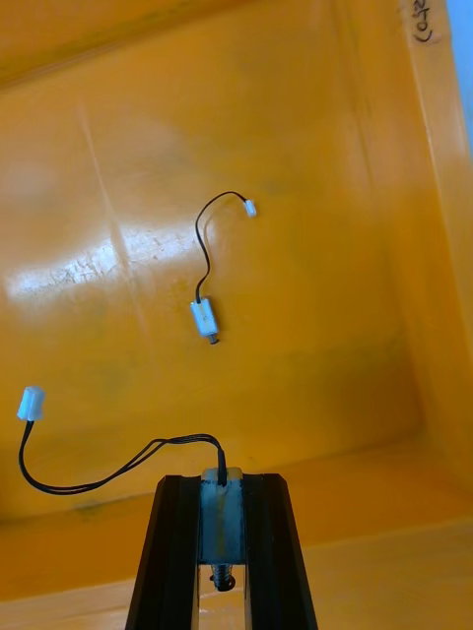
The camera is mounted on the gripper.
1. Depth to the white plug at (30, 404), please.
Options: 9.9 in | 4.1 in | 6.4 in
9.9 in
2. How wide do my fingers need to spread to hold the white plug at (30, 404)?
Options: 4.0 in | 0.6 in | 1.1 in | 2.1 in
0.6 in
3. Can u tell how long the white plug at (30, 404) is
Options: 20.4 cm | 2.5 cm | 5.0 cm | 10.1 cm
2.5 cm
